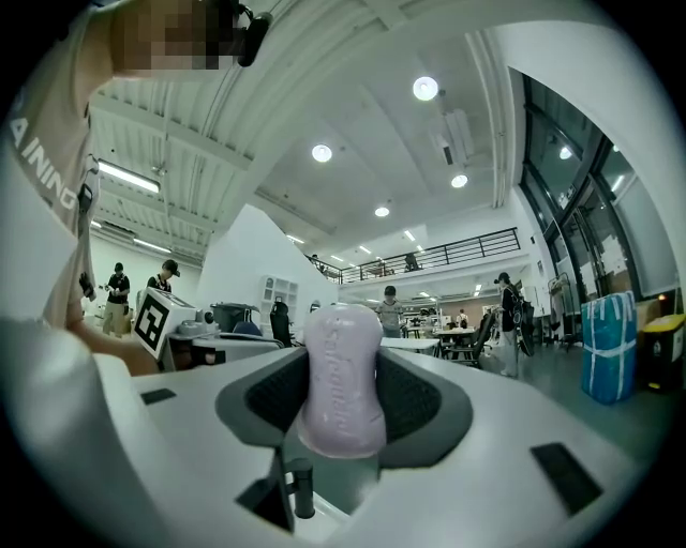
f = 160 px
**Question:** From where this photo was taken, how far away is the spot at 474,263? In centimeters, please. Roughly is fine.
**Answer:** ~445cm.

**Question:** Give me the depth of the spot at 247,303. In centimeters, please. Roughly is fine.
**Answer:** ~315cm.

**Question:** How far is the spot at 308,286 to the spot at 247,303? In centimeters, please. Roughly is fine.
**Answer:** ~201cm.

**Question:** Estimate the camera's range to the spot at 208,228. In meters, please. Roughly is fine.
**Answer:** ~2.59m.

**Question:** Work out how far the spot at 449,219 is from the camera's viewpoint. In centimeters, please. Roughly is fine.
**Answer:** ~565cm.

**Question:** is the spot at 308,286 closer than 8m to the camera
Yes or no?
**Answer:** Yes.

